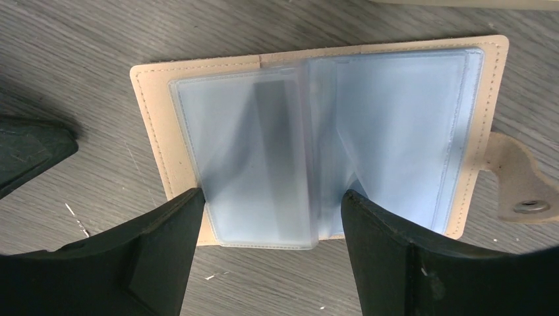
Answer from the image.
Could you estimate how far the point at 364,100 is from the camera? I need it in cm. 12.4 centimetres
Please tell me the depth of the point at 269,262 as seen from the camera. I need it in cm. 17.7 centimetres
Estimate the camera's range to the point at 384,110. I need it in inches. 4.9 inches
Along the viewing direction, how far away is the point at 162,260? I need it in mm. 96 millimetres
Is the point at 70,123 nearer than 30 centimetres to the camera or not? yes
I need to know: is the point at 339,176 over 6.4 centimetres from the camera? yes
